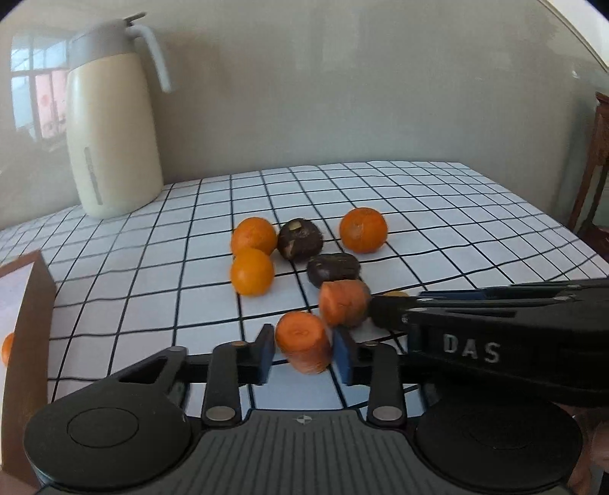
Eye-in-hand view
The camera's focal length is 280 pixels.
Does the small orange fruit @ (362, 227) stretch wider than 0.023 metres?
A) No
B) Yes
B

The cream thermos jug and the small orange fruit @ (362, 227): which of them is farther from the lens?
A) the cream thermos jug
B) the small orange fruit
A

Length of the straight line joining the cream thermos jug @ (113, 152) and the small orange fruit @ (362, 227)?
A) 0.309 metres
B) 0.156 metres
A

